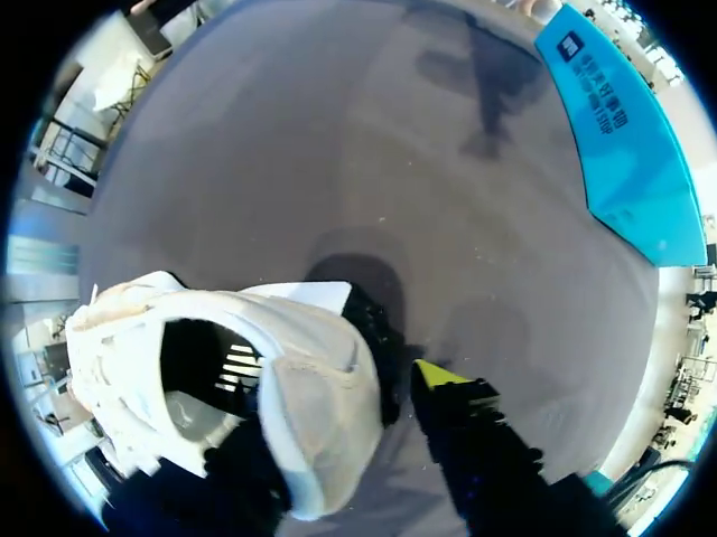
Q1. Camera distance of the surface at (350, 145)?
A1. In camera coordinates, the surface at (350, 145) has a depth of 153 millimetres.

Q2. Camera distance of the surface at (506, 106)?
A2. In camera coordinates, the surface at (506, 106) has a depth of 165 millimetres.

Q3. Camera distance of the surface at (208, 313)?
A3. In camera coordinates, the surface at (208, 313) has a depth of 67 millimetres.

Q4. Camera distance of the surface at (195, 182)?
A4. In camera coordinates, the surface at (195, 182) has a depth of 145 millimetres.

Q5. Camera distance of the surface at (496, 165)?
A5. In camera coordinates, the surface at (496, 165) has a depth of 160 millimetres.

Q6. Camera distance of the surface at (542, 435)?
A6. In camera coordinates, the surface at (542, 435) has a depth of 157 millimetres.

